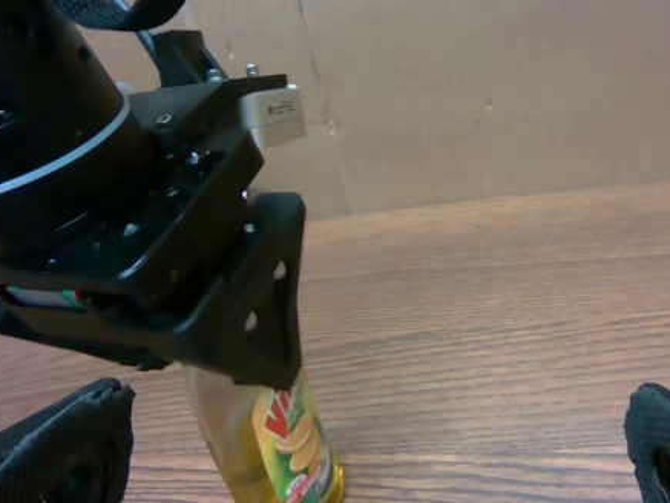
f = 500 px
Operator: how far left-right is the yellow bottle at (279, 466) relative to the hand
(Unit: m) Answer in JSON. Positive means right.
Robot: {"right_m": -0.050}
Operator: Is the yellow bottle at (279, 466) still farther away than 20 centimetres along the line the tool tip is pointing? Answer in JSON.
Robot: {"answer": false}
